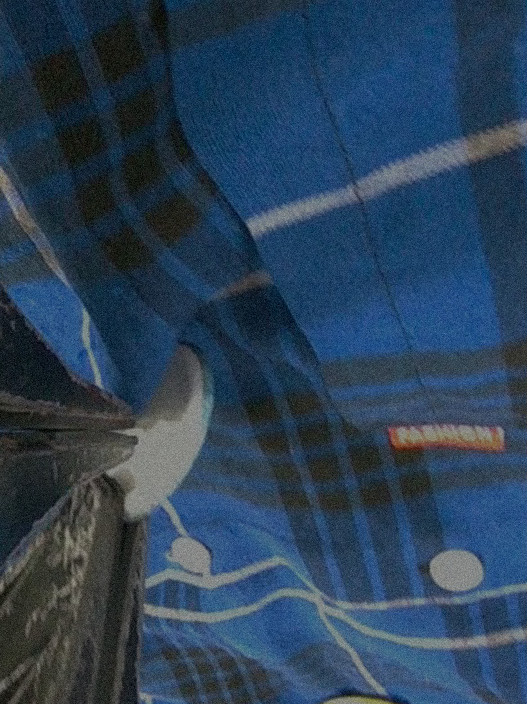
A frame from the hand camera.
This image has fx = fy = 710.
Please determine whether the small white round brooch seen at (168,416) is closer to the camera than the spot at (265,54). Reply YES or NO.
NO
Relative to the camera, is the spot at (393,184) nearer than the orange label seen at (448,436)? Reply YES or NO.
YES
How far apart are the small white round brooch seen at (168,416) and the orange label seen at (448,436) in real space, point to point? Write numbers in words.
seven centimetres
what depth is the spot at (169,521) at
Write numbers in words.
twenty-one centimetres
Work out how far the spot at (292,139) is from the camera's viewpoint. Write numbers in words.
twelve centimetres
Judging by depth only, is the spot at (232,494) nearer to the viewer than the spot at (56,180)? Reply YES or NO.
NO
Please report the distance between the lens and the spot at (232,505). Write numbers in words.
twenty centimetres
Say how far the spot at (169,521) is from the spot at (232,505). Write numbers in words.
three centimetres
